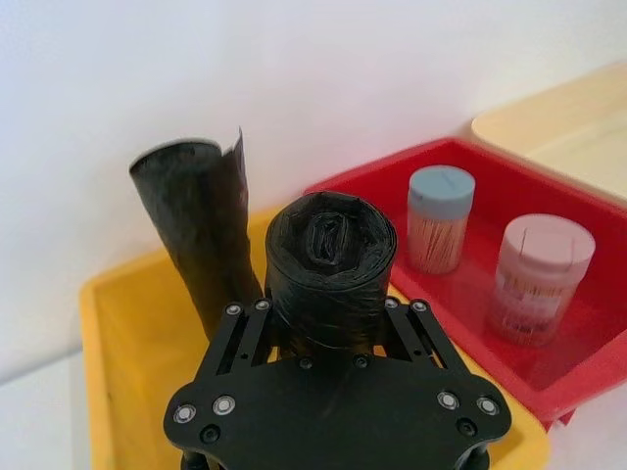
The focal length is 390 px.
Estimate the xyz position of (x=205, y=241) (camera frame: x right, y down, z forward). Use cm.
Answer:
(-5.8, 0.1, 20.6)

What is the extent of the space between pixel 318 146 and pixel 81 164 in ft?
0.604

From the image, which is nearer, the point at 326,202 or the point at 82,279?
the point at 326,202

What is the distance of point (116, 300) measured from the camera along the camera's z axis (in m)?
0.284

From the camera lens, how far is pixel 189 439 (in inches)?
3.62

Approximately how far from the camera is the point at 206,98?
0.278 metres

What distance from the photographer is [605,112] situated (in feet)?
1.664

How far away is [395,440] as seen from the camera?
0.090m

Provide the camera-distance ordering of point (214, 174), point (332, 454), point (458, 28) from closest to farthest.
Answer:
1. point (332, 454)
2. point (214, 174)
3. point (458, 28)

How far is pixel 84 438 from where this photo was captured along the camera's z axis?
0.261 metres

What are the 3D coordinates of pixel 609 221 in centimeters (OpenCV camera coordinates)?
(21.4, -1.3, 27.6)

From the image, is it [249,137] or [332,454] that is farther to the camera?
[249,137]

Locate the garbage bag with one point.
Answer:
[331, 257]

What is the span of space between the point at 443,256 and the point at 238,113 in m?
0.202

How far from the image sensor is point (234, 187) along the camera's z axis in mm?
205

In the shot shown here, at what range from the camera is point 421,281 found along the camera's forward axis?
33.4cm

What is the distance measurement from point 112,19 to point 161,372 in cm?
24.2

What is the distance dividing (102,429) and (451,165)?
361 millimetres
